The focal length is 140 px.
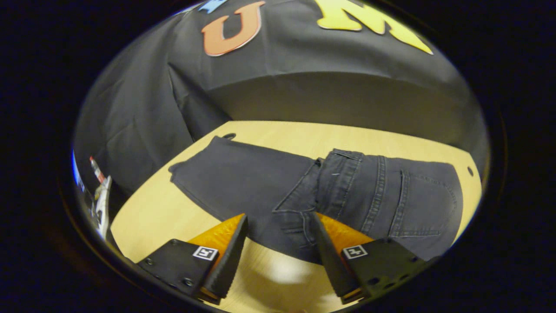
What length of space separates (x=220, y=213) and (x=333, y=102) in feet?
1.294

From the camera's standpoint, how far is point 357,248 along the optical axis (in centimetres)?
6.2

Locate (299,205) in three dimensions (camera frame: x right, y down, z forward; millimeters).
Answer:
(28, 70, 177)

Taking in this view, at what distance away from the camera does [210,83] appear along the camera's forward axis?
1.466 ft

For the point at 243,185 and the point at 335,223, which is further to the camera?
the point at 243,185

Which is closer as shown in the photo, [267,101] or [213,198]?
[213,198]

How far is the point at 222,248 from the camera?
7.4 centimetres

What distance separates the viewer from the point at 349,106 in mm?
325

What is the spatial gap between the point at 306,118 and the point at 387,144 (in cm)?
26.7

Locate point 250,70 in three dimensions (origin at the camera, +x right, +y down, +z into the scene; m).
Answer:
(-0.088, -0.319, 0.347)

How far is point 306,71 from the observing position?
11.16 inches

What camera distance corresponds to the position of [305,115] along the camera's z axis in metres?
0.426

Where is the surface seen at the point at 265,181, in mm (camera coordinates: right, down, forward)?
(-23, 41, 228)

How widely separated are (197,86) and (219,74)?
180mm

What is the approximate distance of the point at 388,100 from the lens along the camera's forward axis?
0.799 ft

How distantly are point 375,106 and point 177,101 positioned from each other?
2.861ft

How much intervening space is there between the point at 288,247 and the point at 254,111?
0.498 m

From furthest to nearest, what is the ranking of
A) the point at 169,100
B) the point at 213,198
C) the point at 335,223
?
the point at 169,100 → the point at 213,198 → the point at 335,223

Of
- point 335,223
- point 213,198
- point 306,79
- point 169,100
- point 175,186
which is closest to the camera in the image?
point 335,223

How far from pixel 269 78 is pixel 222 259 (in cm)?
44.3

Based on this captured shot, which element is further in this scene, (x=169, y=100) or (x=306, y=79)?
(x=169, y=100)

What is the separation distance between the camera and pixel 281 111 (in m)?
0.448

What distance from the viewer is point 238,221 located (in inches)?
4.83
